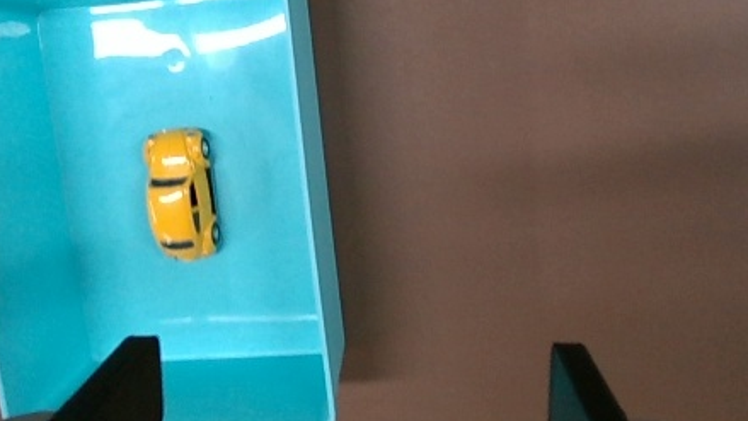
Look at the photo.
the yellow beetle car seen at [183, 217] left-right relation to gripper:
Left
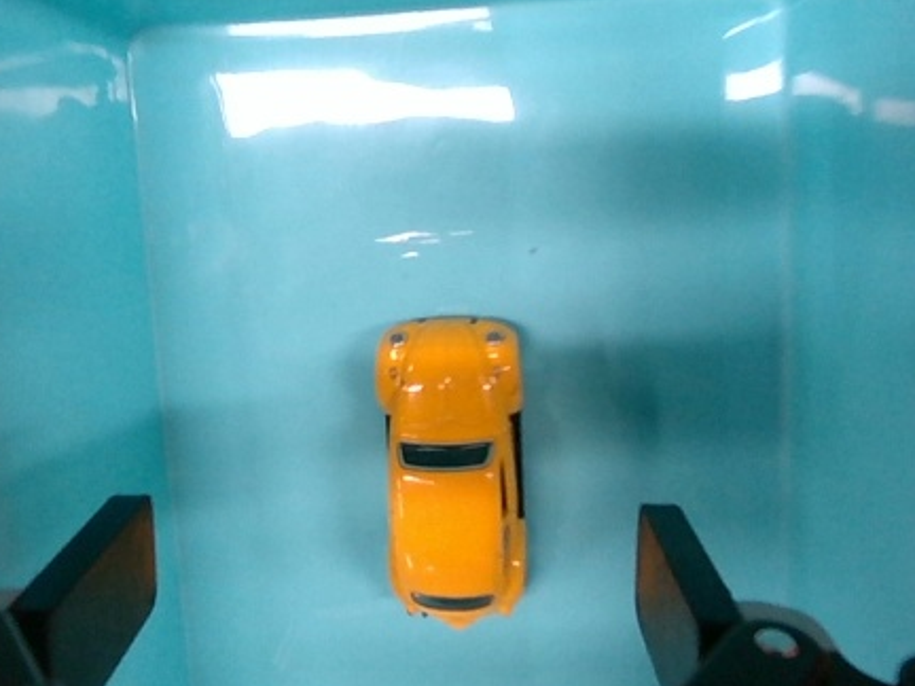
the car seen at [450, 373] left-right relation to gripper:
Right
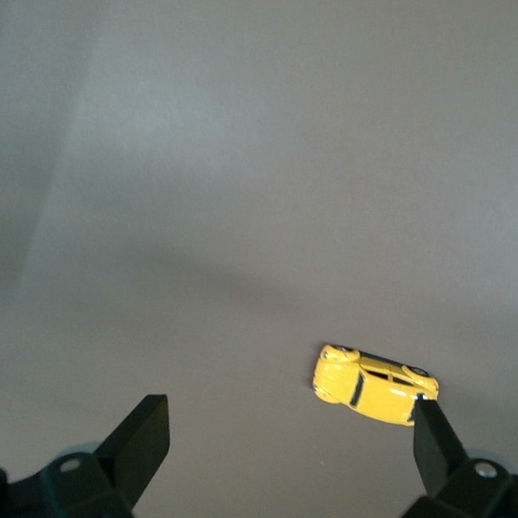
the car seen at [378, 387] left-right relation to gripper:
Right
